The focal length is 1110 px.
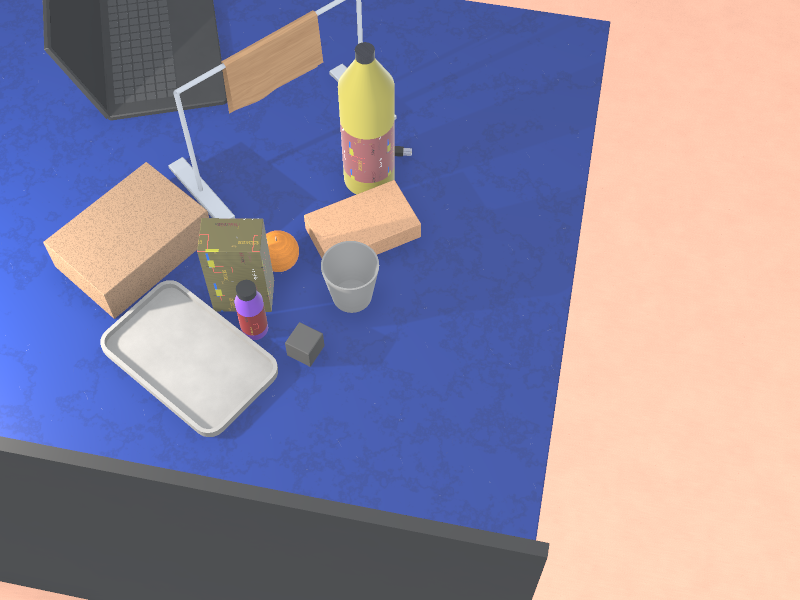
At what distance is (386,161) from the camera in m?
1.826

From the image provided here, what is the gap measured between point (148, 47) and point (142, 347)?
2.066 feet

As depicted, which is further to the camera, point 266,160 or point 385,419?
point 266,160

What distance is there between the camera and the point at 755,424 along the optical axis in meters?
2.384

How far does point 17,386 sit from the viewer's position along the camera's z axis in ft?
5.595

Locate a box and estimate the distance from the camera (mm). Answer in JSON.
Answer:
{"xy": [234, 259], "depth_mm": 1642}

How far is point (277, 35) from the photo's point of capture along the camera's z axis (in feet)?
5.669

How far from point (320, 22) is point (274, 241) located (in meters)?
0.549

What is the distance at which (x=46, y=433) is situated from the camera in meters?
1.665

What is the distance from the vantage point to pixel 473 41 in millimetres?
2077

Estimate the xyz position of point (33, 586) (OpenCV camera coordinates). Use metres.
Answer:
(-0.724, 0.566, 2.185)

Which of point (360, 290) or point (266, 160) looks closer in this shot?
point (360, 290)

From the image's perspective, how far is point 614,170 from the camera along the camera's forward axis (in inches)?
107.69

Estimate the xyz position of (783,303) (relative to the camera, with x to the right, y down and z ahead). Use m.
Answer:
(0.881, 0.008, 2.540)

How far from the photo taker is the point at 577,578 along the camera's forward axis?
2.211 metres

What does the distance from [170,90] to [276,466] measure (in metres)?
0.757

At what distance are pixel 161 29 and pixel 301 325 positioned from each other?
718 mm

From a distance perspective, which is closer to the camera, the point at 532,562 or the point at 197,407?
the point at 532,562
